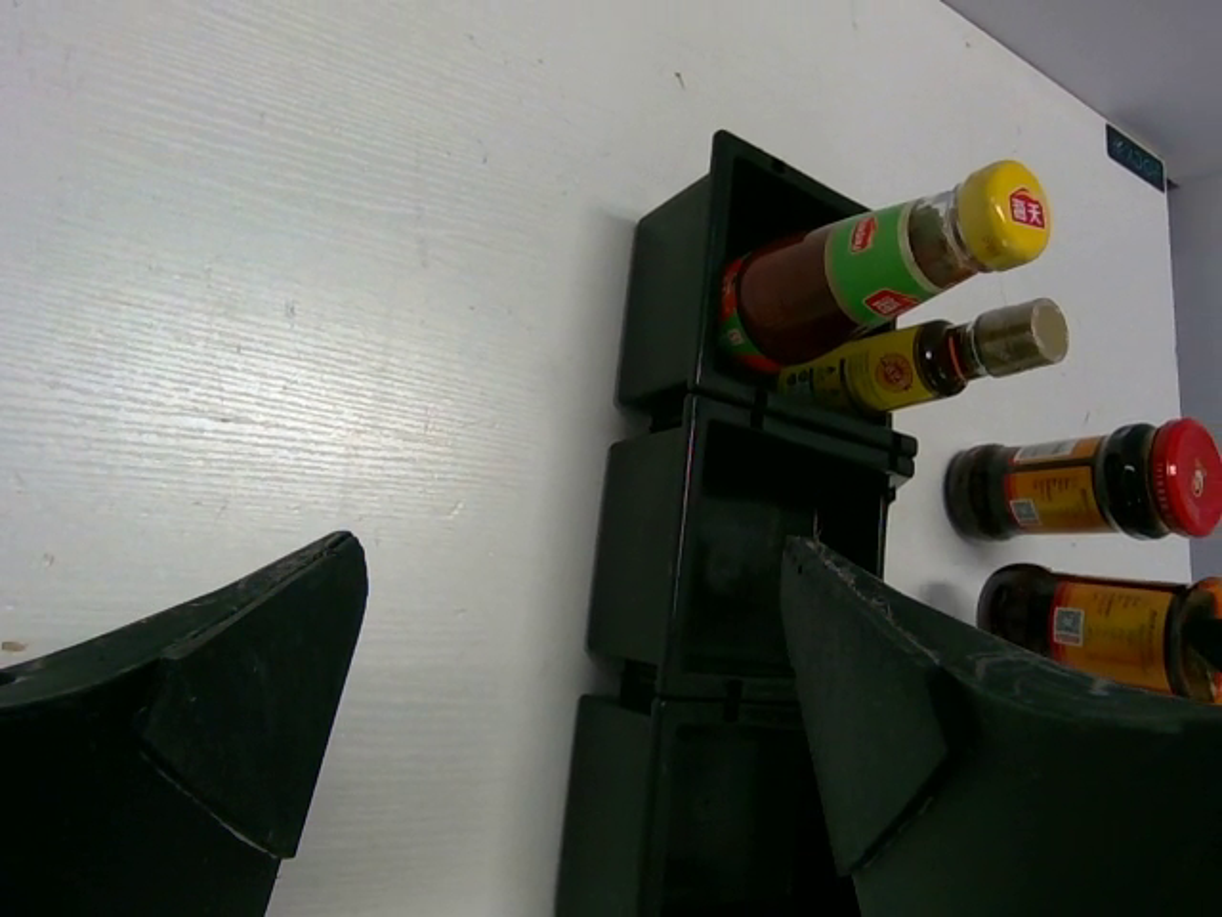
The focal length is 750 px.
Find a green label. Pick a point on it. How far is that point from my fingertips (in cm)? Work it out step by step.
Where the fingertips would meet: pixel (569, 550), depth ≈ 14.9 cm
Green label: pixel (875, 277), depth ≈ 26.3 cm
Ahead = object depth − fingertip depth = 26.3 − 14.9 = 11.4 cm
Right of the fingertips ≈ 10.4 cm
Down from the fingertips ≈ -8.3 cm
Total distance = √(ahead² + right² + down²) = √(11.4² + 10.4² + (-8.3)²) = 17.5 cm
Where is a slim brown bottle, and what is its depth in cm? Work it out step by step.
Location: (881, 373)
Edges: (914, 327), (933, 399)
Size in pixels = √((933 − 914)² + (399 − 327)²) = 74 px
True size ≈ 3.4 cm
Depth = focal length × true size / size in pixels = 750 × 3.4 / 74 = 34.5 cm
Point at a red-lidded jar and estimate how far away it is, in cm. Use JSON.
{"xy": [1142, 482], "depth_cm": 39.9}
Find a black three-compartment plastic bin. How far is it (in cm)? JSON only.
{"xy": [694, 816], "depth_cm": 37.5}
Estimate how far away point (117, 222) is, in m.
0.276
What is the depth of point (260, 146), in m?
0.304
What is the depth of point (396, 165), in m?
0.332
